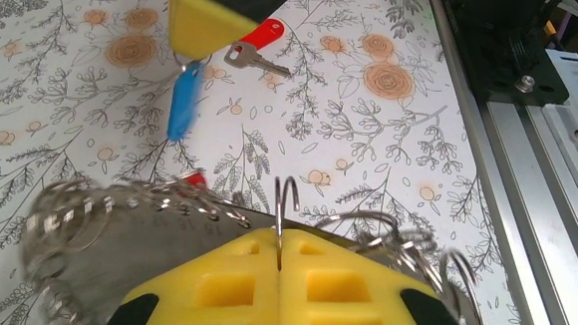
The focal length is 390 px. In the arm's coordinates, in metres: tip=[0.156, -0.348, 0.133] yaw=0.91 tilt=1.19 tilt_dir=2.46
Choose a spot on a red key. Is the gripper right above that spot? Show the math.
Red key: pixel (269, 31)
Where the gripper would land: below the picture
Gap right in the picture ≈ 0.002 m
Gap up in the picture ≈ 0.229 m
Picture right, in the arm's axes = (cos(yaw), sin(yaw)) = (cos(0.91), sin(0.91)) = (0.614, 0.790)
Picture up, in the arm's axes = (-sin(yaw), cos(yaw)) = (-0.790, 0.614)
Move = gap right × picture right + gap up × picture up = 0.002 × (0.614, 0.790) + 0.229 × (-0.790, 0.614) = (-0.180, 0.142) m
New position = tip + move = (0.156, -0.348) + (-0.180, 0.142) = (-0.024, -0.206) m
Distance to move = √((-0.180)² + 0.142²) = 0.229 m
Lined up (within 0.02 m)? 0.229 ≥ 0.02, so no
